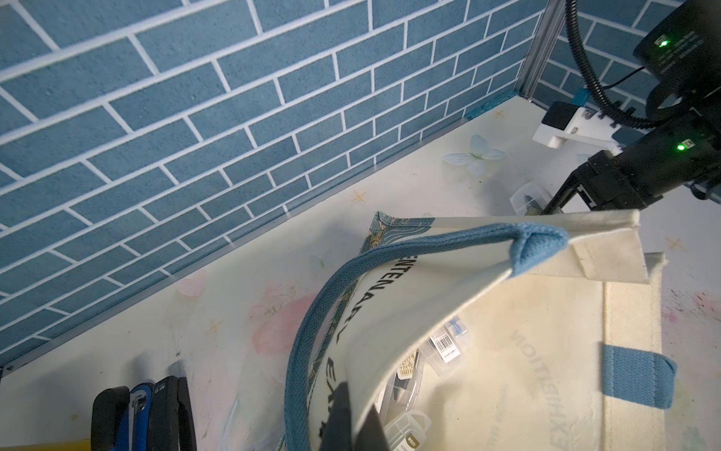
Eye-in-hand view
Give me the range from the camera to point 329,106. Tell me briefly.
16.4 inches or so.
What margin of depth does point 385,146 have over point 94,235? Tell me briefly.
6.8 inches farther.
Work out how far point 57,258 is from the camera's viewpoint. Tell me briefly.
Somewhere near 14.3 inches.
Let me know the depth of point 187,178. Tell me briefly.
About 15.0 inches.
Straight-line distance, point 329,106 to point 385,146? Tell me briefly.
It's about 6.5 inches.
